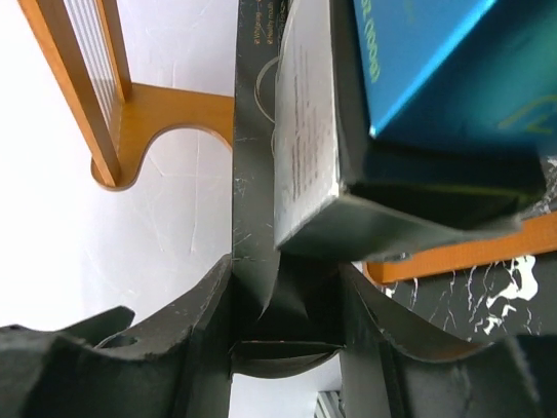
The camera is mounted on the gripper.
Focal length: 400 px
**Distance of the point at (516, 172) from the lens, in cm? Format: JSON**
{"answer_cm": 6.8}

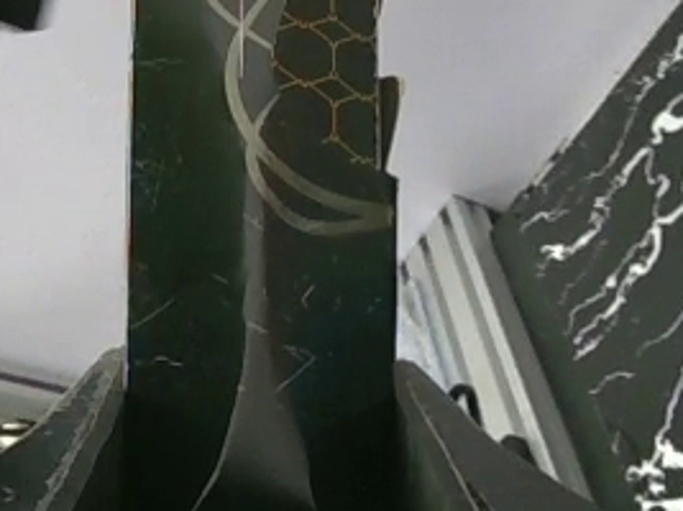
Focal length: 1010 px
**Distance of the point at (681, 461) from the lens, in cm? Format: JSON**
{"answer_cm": 48.7}

